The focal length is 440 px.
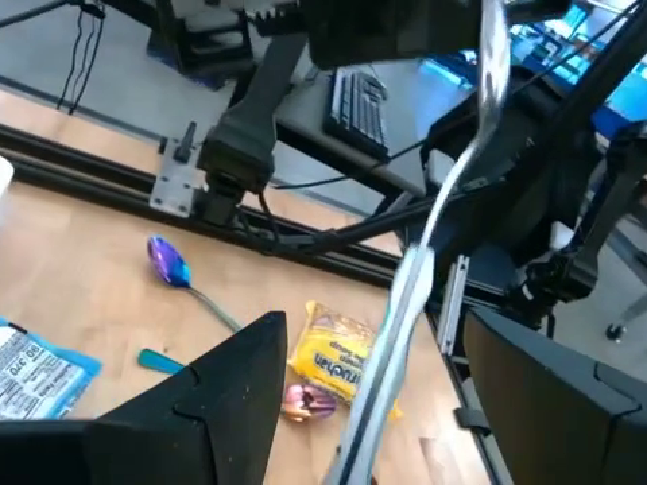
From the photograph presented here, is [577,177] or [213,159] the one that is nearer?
[213,159]

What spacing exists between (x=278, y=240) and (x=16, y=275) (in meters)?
0.305

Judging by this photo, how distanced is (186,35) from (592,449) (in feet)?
0.615

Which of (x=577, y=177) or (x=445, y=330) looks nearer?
(x=445, y=330)

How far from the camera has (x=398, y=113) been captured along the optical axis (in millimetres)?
1202

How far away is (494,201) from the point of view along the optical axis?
2.004ft

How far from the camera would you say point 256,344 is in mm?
84

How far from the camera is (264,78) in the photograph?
1.754ft

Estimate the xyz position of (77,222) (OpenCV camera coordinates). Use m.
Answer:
(-0.281, -0.022, 0.503)

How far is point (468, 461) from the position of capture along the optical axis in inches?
20.06

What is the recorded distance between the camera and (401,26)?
0.484ft

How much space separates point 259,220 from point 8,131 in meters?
0.325

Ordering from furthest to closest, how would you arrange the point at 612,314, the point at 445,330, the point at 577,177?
the point at 612,314 > the point at 577,177 > the point at 445,330

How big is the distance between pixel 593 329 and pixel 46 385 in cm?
363.5

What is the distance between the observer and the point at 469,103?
160.7 centimetres

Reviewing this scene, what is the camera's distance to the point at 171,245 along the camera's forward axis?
1.678ft

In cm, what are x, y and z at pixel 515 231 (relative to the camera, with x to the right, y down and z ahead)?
(81.0, -4.8, 181.9)

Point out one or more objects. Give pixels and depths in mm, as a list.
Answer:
- long silver spoon (407, 286): 96 mm
